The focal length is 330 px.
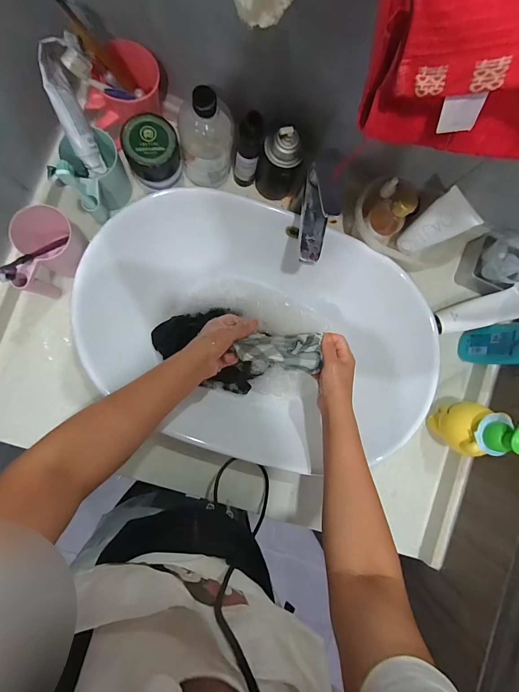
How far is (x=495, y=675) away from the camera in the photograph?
0.420 m

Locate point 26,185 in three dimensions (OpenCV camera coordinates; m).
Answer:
(-0.334, -0.230, 0.472)

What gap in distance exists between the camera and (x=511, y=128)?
0.264m

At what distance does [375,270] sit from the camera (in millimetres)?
585

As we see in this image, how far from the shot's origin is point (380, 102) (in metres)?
0.260

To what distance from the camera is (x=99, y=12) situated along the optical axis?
16.41 inches

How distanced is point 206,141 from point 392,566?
586 mm

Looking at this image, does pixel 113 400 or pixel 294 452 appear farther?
pixel 294 452

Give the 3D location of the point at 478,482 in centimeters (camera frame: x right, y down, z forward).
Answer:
(35.7, 22.3, 53.7)

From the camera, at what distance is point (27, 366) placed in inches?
20.27

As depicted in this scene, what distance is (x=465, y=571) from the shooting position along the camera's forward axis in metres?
0.504

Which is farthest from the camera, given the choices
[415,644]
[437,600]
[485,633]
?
[437,600]

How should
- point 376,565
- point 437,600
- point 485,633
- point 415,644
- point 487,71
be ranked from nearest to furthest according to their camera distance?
point 487,71
point 415,644
point 376,565
point 485,633
point 437,600

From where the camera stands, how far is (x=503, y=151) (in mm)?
283

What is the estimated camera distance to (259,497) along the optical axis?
55.7 cm

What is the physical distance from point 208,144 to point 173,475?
51.8 cm

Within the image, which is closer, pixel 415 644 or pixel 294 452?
pixel 415 644

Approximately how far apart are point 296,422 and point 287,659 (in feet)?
1.200

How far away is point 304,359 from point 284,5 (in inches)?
14.87

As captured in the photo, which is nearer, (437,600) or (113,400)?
(113,400)

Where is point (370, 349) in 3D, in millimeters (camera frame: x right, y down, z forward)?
(203, 6, 603)

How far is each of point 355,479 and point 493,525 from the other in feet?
0.843

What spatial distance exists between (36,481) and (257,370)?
39.3cm
